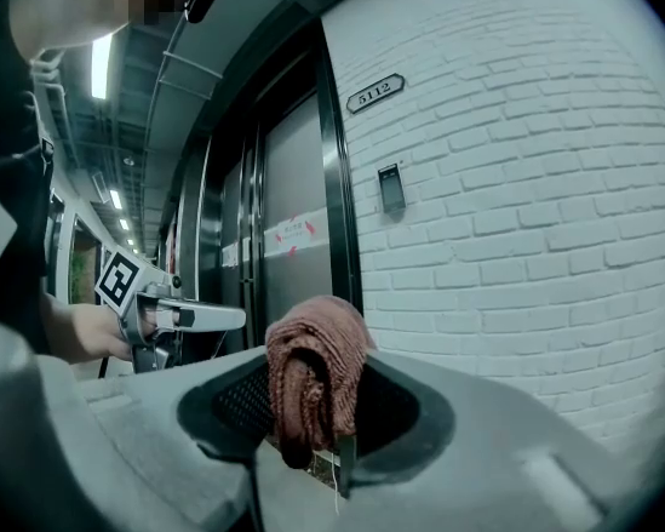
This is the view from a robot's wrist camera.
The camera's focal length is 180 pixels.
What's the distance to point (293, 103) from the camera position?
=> 46.3 inches
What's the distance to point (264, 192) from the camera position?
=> 53.4 inches
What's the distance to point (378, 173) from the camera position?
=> 22.3 inches
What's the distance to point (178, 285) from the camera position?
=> 8.3 inches
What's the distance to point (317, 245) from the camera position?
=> 39.0 inches
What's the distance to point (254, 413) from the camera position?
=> 2.7 inches
